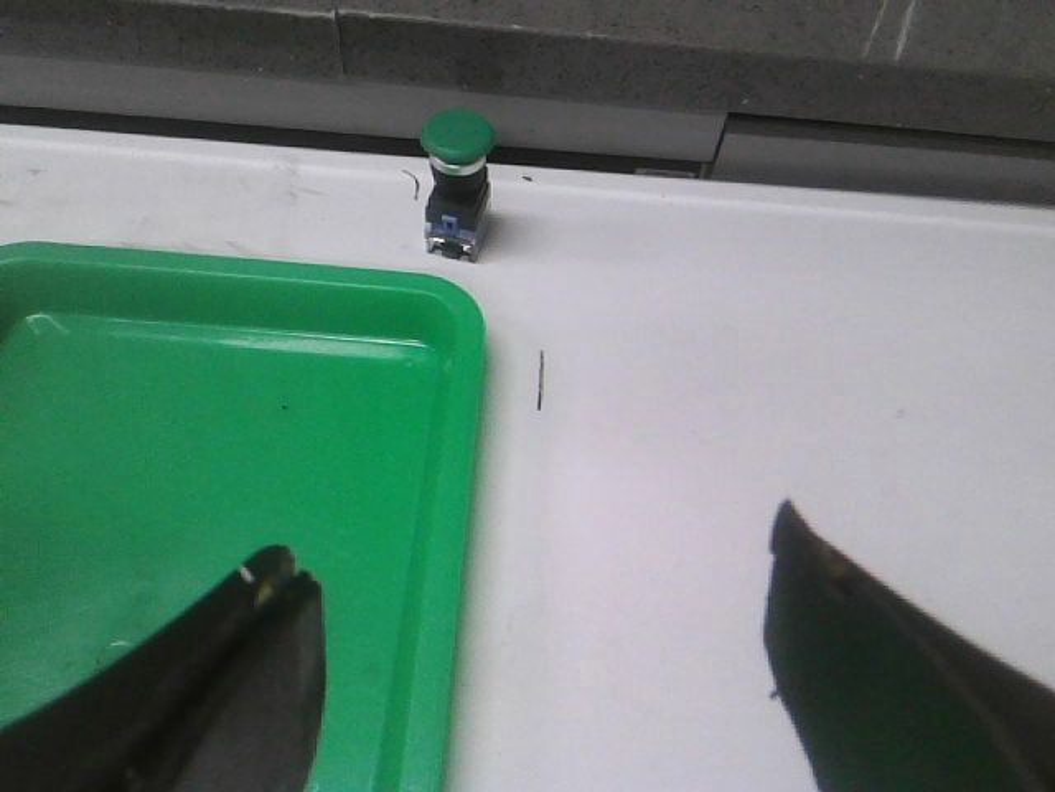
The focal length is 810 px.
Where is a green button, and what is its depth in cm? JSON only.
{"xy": [455, 136], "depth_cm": 41.4}
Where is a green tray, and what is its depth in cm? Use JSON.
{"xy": [203, 408], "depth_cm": 39.1}
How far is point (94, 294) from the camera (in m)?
0.411
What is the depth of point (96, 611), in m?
0.331
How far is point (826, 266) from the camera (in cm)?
48.4
